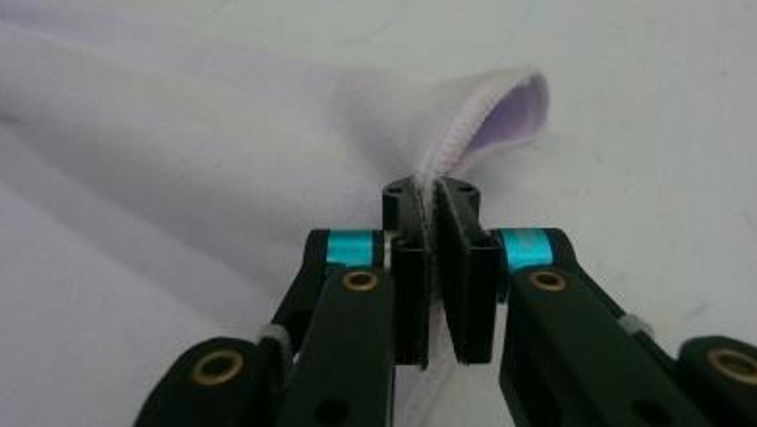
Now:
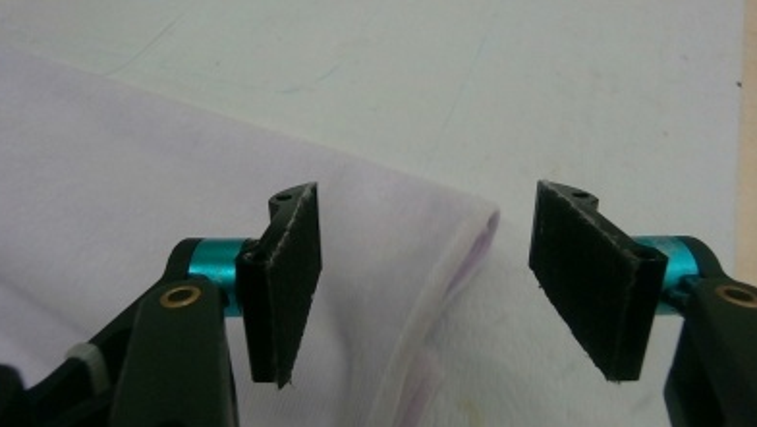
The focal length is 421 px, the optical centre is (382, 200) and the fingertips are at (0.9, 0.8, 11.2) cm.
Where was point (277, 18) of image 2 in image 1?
out of view
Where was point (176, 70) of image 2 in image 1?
[242, 26]
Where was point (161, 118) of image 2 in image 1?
[229, 61]
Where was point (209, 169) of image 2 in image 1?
[272, 97]
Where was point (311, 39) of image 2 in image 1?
[366, 0]
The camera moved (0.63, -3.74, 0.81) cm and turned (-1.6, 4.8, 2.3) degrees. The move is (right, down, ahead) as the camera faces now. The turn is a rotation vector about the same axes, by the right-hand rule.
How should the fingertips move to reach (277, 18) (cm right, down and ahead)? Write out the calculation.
Same point in image 1: out of view, so can't triangulate
Depth by eye ≈ 26.8 cm
Right of the camera ≈ -6.8 cm
Down from the camera ≈ -11.7 cm
From the fingertips = (right, down, depth) - fingertips = (-6.8, -11.7, 26.8) - (0.9, 0.8, 11.2) = (-7.7, -12.5, 15.6) cm
Between the fingers? no
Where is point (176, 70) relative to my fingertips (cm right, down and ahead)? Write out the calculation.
Same point in image 1: (242, 26)
Lens distortion: small
With the camera's turn undone = (242, 26) rotated by (1.6, -4.8, -2.3) degrees = (192, 13)
Parallax in y = 13 - 70 = -57 px
Pixels from centre = 13 - 200 = -187 px
Depth = (focal length * move down - pixels from centre * move ahead) / parallax = (421 * (-3.74) - (-187) * 0.81) / (-57) = (-1574.54 - (-151.47)) / (-57) = -1423.07 / (-57) = 25.0 cm
Right of the camera = (x - centre x) * depth / focal length = (176 - 382) * 25.0 / 421 = -12.2 cm
Down from the camera = (y - centre y) * depth / focal length = (70 - 200) * 25.0 / 421 = -7.7 cm
From the fingertips = (right, down, depth) - fingertips = (-12.2, -7.7, 25.0) - (0.9, 0.8, 11.2) = (-13.1, -8.5, 13.8) cm
Between the fingers? no
